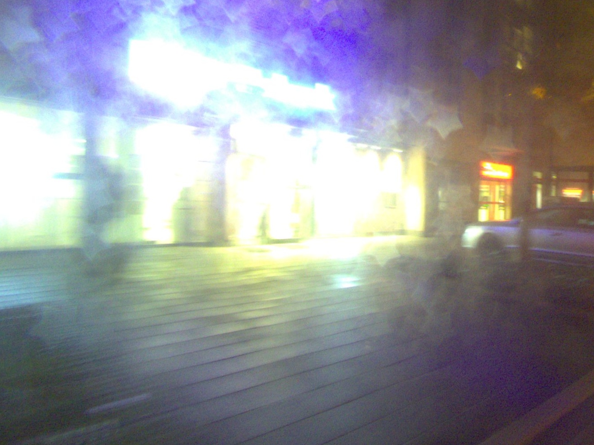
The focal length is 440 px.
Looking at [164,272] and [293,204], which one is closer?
[164,272]

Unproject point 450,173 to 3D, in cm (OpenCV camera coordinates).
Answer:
(564, -173, 1584)

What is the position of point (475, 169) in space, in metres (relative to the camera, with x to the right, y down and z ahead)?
(6.88, -1.96, 16.61)

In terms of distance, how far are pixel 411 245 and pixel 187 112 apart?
662 centimetres

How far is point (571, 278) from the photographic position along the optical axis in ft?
21.1

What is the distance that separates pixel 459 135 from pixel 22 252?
13.7m

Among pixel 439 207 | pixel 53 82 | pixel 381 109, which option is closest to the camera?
pixel 53 82

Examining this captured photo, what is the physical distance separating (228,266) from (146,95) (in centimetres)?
453

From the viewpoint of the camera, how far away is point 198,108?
35.1 ft

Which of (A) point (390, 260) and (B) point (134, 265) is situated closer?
(B) point (134, 265)

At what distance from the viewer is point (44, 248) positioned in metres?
8.97

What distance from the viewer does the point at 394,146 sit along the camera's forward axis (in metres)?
14.1

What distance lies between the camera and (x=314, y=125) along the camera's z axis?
10780 mm

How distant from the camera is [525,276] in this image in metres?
6.73

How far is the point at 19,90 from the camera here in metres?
8.43

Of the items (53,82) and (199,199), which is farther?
(199,199)

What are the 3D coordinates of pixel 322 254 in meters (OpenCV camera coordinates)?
(0.58, 0.67, 9.77)

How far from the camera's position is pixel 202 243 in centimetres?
1083

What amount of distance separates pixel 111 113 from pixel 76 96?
78cm

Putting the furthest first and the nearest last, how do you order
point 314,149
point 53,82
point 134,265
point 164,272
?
point 314,149 → point 53,82 → point 134,265 → point 164,272

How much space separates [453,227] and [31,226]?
47.1 ft

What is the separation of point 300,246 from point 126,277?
471cm

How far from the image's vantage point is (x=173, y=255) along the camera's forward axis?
8.98m
